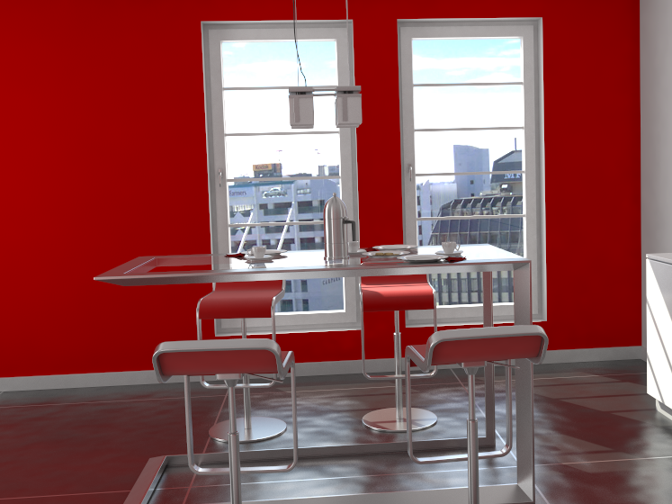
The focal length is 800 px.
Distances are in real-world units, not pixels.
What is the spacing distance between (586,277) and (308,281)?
76.8 inches

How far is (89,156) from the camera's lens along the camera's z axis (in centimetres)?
535

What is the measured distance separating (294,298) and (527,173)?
186cm

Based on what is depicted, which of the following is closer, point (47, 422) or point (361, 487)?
point (361, 487)

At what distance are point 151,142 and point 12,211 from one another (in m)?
1.01

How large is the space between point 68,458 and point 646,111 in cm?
417

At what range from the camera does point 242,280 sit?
3196mm

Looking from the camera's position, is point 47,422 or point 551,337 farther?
point 551,337

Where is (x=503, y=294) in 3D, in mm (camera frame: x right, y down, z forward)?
(1194, 305, 5640)

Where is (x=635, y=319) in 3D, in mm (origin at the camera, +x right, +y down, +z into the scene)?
(2127, 477, 5561)

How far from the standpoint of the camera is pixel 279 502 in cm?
328

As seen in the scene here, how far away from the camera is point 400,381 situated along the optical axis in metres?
4.39

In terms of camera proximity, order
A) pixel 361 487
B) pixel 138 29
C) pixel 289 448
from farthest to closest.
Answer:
pixel 138 29
pixel 289 448
pixel 361 487

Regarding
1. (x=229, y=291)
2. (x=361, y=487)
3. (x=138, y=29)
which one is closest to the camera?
(x=361, y=487)

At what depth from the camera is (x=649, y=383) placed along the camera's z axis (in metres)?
4.36

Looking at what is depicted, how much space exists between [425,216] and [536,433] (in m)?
1.94

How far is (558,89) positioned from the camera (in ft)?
17.7

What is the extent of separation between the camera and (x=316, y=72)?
5.46 m

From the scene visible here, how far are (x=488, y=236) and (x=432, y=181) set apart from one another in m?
0.56

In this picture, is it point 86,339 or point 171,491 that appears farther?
point 86,339

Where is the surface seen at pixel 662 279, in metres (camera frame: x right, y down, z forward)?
(1.73, 0.15, 4.12)

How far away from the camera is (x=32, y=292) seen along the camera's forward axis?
213 inches

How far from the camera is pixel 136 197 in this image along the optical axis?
5379 millimetres
